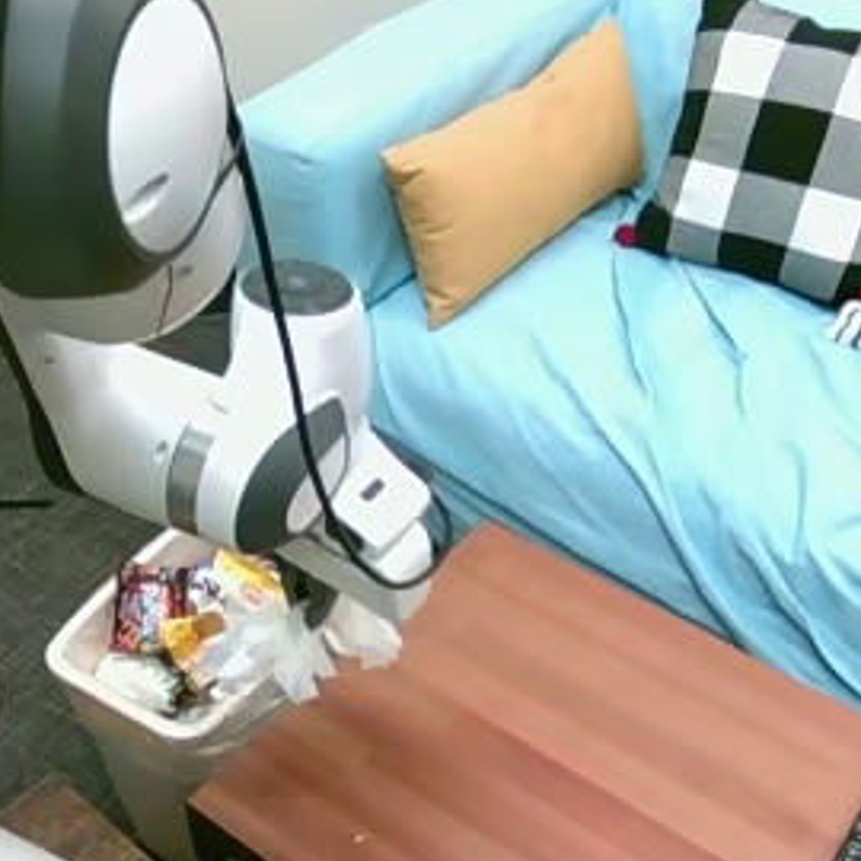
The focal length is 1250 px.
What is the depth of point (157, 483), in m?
0.734
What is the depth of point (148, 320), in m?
0.543
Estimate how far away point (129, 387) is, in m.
0.736
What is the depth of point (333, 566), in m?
0.915
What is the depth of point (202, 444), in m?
0.719
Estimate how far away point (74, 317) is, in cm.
56.0
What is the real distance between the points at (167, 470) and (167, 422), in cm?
2.8
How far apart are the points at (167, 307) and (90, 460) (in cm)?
22.6
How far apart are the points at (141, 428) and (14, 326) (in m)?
0.111
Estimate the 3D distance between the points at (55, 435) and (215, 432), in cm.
9.8
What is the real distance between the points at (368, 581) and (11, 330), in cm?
33.9
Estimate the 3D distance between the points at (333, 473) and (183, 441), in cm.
9.6
